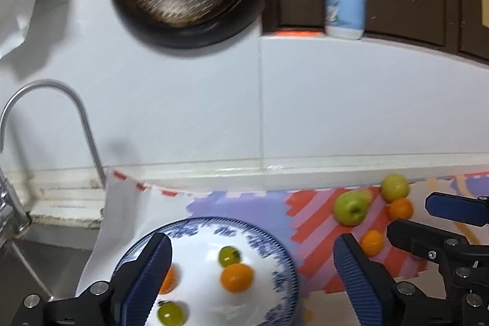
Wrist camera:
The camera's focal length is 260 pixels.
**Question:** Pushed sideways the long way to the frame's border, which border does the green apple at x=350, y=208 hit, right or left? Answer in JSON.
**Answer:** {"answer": "left"}

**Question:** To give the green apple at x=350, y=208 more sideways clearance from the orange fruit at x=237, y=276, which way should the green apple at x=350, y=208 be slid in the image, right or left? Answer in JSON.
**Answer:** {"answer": "right"}

